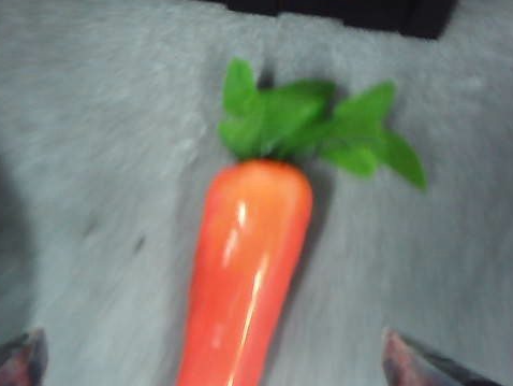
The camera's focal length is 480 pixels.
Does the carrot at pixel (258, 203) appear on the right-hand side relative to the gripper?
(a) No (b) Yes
(b) Yes
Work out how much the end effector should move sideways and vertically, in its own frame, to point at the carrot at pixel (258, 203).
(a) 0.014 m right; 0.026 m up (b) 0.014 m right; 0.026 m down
(a) 0.014 m right; 0.026 m up
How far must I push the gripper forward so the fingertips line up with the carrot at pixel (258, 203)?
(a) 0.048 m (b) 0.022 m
(a) 0.048 m
